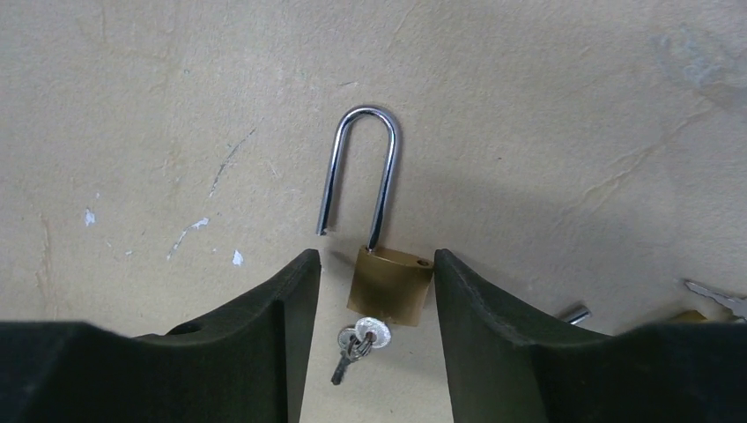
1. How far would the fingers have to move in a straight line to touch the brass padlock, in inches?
0.4 in.
